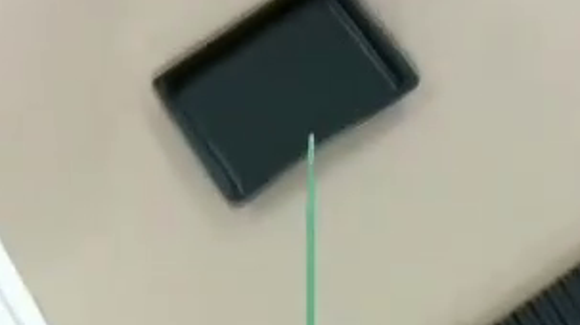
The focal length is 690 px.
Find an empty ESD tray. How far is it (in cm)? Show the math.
Position in the image: (284, 83)
Edge pixels: (244, 21), (323, 140)
Apparent size = √((323 − 244)² + (140 − 21)²) = 143 px
Physical size ≈ 12.8 cm
Distance = focal length × physical size / apparent size = 690 × 12.8 / 143 = 61.8 cm
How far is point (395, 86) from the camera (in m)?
0.581
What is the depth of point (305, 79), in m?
0.590
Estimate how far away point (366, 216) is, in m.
0.578
